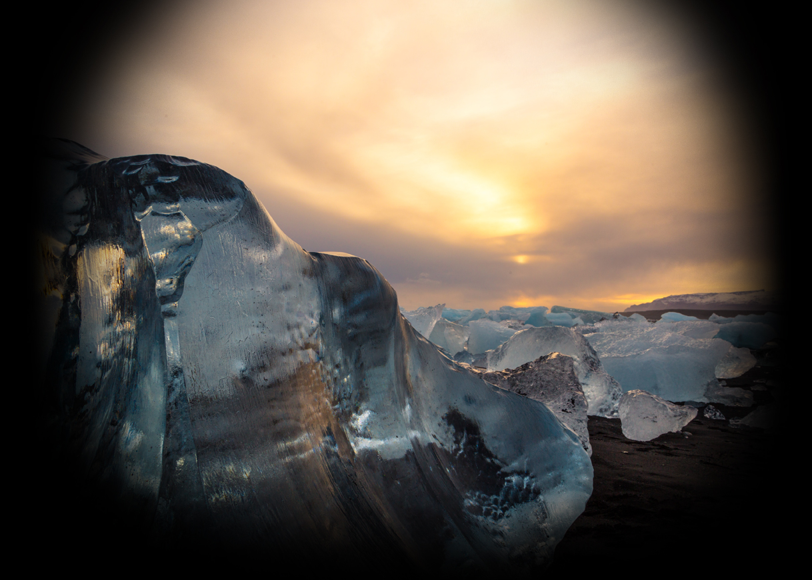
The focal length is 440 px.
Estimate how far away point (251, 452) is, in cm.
82.7
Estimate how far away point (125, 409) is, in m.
0.82
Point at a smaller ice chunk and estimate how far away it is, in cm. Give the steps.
Location: (569, 346)
Edge pixels: (510, 338), (621, 391)
Size in pixels = √((621 − 510)² + (391 − 338)²) = 123 px
Real size ≈ 64.6 cm
Depth = focal length × real size / size in pixels = 440 × 64.6 / 123 = 231.1 cm
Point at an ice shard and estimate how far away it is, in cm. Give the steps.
Location: (274, 390)
Edge pixels: (42, 252), (554, 549)
Size in pixels = √((554 − 42)² + (549 − 252)²) = 592 px
Real size ≈ 113.9 cm
Depth = focal length × real size / size in pixels = 440 × 113.9 / 592 = 84.7 cm
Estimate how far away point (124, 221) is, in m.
0.82
